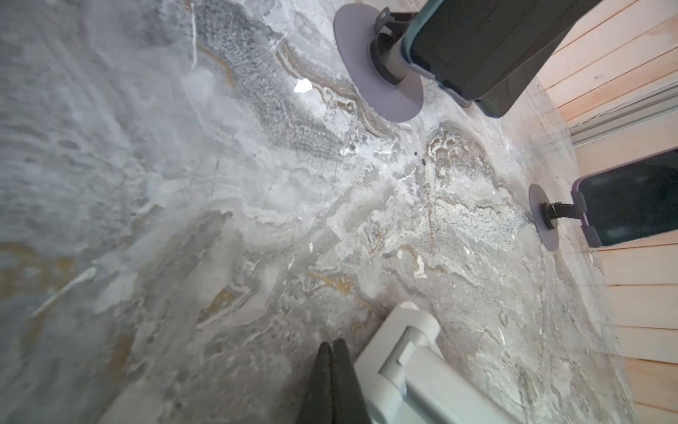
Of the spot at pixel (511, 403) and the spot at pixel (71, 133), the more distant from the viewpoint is the spot at pixel (511, 403).
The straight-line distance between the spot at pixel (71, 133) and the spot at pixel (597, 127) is 839 millimetres.
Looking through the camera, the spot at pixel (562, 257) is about 316 millimetres away.
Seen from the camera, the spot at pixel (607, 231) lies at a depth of 240 millimetres.
